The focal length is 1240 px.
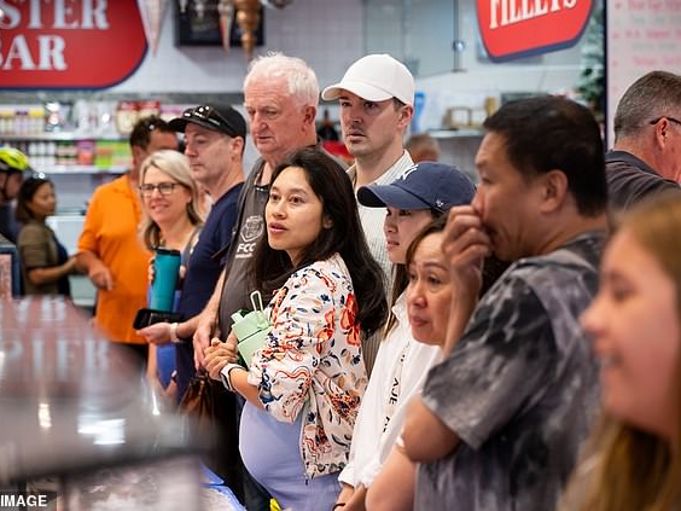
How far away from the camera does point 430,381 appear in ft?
6.28

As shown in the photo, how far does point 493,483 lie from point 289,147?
8.06 ft

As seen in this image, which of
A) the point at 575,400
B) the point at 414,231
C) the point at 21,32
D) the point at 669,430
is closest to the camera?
the point at 669,430

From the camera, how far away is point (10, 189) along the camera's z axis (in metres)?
8.09

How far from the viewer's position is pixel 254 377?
328 cm

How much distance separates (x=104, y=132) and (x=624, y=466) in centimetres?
1067

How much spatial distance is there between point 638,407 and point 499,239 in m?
0.72

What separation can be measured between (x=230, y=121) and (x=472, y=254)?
285 cm

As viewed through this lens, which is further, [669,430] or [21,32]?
[21,32]

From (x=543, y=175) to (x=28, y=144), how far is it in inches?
413

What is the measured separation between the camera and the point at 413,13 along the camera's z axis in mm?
10060

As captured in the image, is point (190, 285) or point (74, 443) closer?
point (74, 443)

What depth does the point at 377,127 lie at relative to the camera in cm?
393

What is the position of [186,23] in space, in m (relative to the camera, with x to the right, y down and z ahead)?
(-1.48, -2.23, 11.86)

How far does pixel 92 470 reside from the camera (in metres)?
1.33

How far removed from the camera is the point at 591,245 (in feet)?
6.33

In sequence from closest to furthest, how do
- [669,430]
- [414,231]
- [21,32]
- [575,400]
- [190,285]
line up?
[669,430] → [575,400] → [414,231] → [190,285] → [21,32]

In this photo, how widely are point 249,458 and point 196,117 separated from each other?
171 cm

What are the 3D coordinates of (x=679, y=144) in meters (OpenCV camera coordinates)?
(1.12, -0.37, 4.10)

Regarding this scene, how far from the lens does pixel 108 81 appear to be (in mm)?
11772

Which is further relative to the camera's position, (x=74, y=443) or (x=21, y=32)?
(x=21, y=32)

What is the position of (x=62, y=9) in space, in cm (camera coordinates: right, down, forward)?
(-260, -230, 1154)

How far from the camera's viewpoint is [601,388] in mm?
1888
